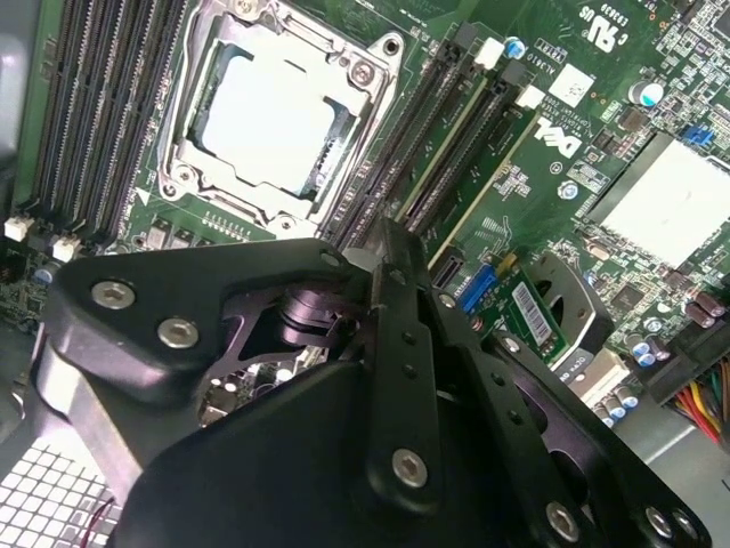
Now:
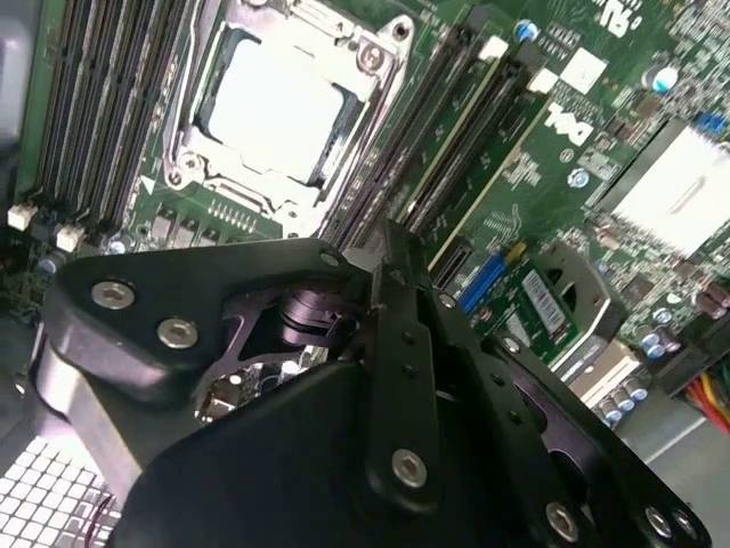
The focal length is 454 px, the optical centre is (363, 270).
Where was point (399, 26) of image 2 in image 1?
[390, 42]
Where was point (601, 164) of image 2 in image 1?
[590, 177]
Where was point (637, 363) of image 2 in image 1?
[627, 372]
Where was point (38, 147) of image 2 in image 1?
[34, 160]
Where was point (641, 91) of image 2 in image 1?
[628, 106]
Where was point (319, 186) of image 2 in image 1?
[312, 198]
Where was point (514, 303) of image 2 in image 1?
[504, 314]
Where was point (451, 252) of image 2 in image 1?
[442, 263]
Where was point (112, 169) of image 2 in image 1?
[107, 181]
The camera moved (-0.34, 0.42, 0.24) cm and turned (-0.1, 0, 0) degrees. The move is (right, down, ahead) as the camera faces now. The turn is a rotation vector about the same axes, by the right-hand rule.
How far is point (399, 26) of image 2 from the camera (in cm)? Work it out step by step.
Match in image 1: (390, 42)
Lens distortion: small
Without the rotation = (390, 42) rotated by (0.1, 0, 0) degrees = (390, 41)
Disparity in y = 41 − 26 = 15 px
Pixels from centre = 41 − 270 = -229 px
Depth = (focal length × move down − pixels from centre × move ahead) / disparity = (454 × 0.42 − (-229) × 0.24) / 15 = (190.68 − (-54.96)) / 15 = 245.64 / 15 = 16.4 cm
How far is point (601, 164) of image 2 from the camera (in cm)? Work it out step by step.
Match in image 1: (590, 177)
Lens distortion: small
Without the rotation = (590, 177) rotated by (0.1, 0, 0) degrees = (590, 176)
Disparity in y = 176 − 164 = 12 px
Pixels from centre = 176 − 270 = -94 px
Depth = (focal length × move down − pixels from centre × move ahead) / disparity = (454 × 0.42 − (-94) × 0.24) / 12 = (190.68 − (-22.56)) / 12 = 213.24 / 12 = 17.8 cm
